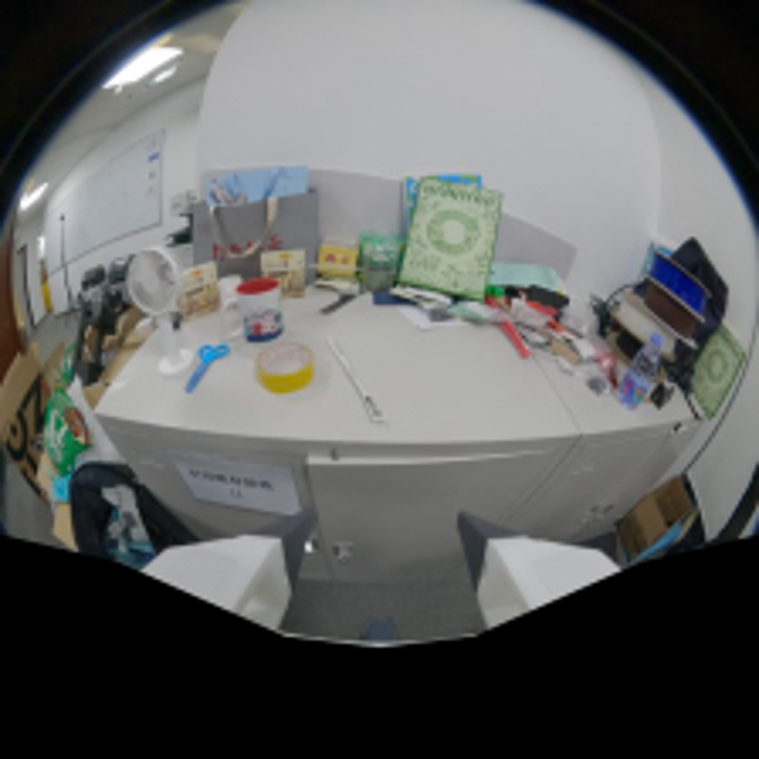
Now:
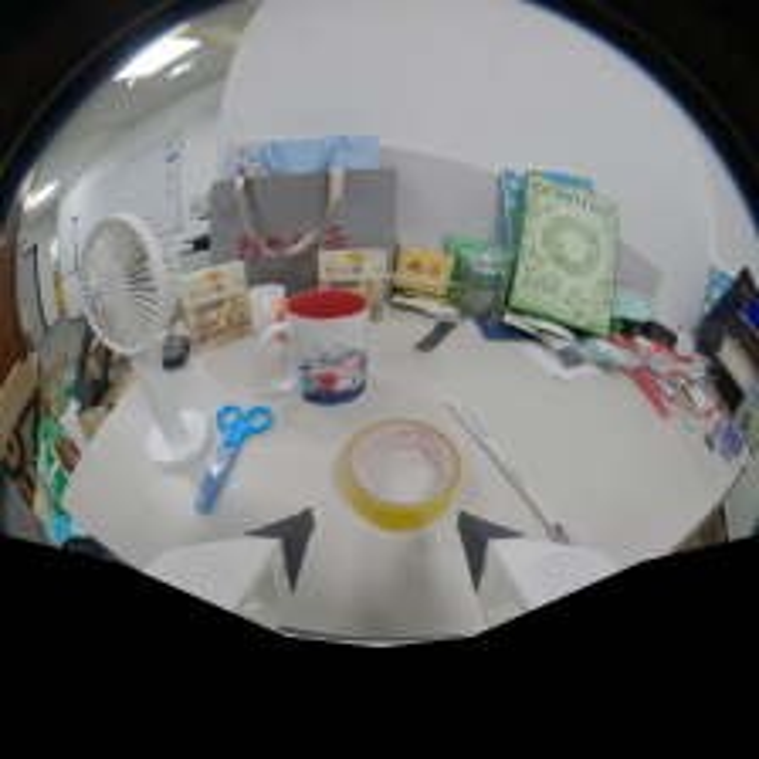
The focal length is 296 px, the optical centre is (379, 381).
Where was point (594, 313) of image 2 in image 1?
[470, 282]
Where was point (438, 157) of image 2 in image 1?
[353, 174]
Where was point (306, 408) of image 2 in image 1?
[247, 345]
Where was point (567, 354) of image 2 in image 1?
[434, 312]
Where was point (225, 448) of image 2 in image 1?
[202, 364]
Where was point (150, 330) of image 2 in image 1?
[170, 303]
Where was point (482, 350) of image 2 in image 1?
[368, 312]
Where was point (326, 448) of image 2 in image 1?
[254, 361]
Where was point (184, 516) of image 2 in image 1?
[178, 395]
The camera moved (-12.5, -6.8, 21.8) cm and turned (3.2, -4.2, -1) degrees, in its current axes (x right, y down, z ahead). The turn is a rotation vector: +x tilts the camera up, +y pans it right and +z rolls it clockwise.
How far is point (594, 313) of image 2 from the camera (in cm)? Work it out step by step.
Match in image 1: (470, 282)
Lens distortion: too large to triangulate
Depth by eye ≈ 41.6 cm
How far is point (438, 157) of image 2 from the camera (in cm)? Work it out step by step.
Match in image 1: (353, 174)
Lens distortion: too large to triangulate
Depth by eye ≈ 44.2 cm
